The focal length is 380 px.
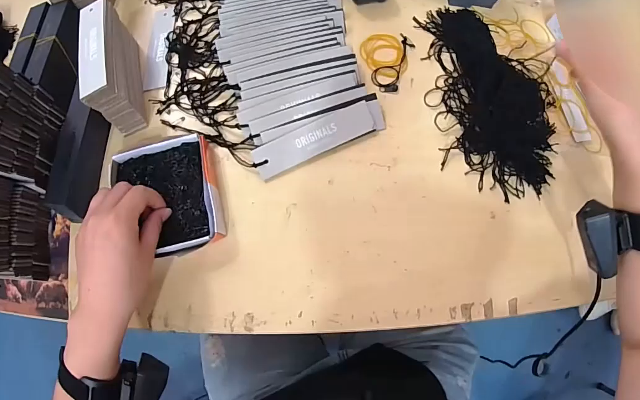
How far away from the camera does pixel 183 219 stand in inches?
13.58

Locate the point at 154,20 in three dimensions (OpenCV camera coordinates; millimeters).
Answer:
(-219, -230, 422)

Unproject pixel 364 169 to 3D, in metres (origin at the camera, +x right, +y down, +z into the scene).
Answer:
(0.044, -0.031, 0.381)

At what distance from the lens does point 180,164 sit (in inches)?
13.95

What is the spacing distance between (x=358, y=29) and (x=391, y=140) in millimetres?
149

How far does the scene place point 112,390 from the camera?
26.4 cm

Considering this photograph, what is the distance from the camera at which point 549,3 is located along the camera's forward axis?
0.448 meters

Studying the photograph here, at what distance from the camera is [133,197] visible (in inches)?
11.55

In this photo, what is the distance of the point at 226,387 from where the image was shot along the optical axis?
18.59 inches

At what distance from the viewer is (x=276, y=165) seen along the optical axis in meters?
0.373

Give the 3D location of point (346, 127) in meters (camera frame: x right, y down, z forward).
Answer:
(0.026, -0.073, 0.380)

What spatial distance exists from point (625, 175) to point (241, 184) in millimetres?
352

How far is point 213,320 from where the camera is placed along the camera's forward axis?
1.127 ft

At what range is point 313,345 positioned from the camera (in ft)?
1.746
